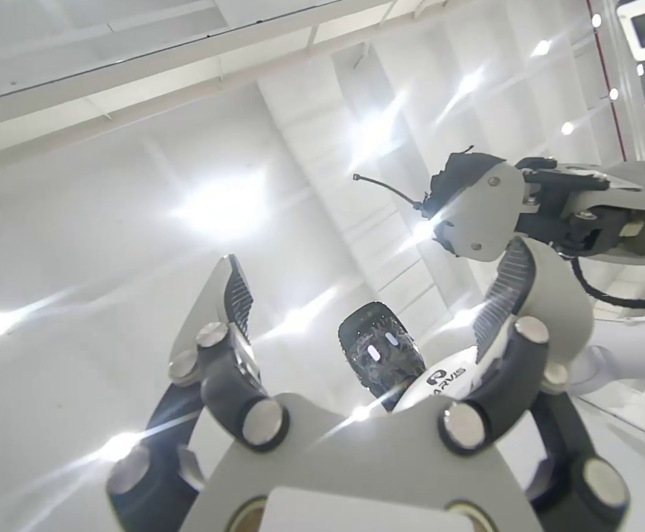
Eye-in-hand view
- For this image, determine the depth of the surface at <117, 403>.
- Approx. 2.48 metres.
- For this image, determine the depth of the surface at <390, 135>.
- Approx. 2.72 metres.
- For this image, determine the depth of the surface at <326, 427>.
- Approx. 0.07 metres.
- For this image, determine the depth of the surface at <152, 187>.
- Approx. 2.38 metres.
